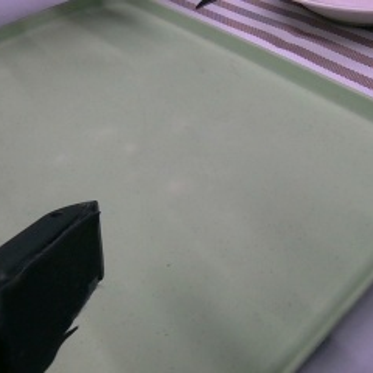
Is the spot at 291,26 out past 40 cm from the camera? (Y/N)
N
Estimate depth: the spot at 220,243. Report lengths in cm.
15.9
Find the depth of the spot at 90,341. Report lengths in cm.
14.3
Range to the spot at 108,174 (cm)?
20.2
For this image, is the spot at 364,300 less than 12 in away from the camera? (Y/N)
Y
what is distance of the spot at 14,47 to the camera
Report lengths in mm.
330
